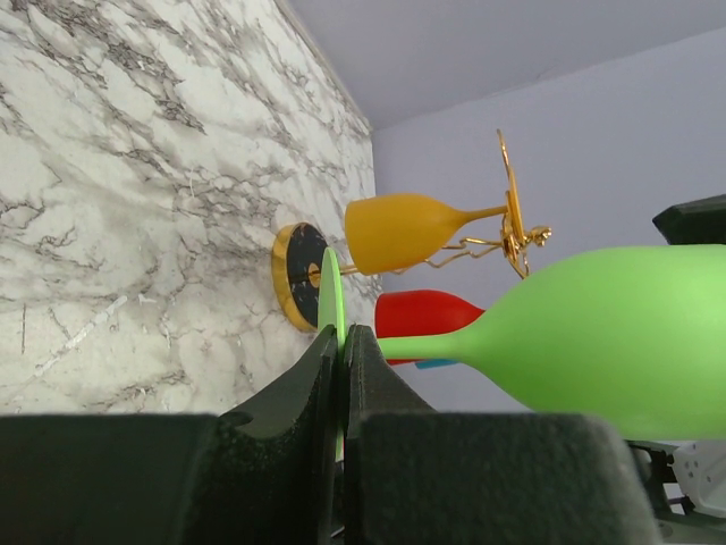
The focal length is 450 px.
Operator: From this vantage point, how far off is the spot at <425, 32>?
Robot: 83.8 cm.
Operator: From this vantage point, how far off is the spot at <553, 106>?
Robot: 96.2 cm.
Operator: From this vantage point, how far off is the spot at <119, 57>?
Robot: 39.2 cm.
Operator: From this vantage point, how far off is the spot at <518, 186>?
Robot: 95.3 cm.
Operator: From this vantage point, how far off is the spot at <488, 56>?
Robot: 90.5 cm.
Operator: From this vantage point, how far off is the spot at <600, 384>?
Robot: 15.5 cm.
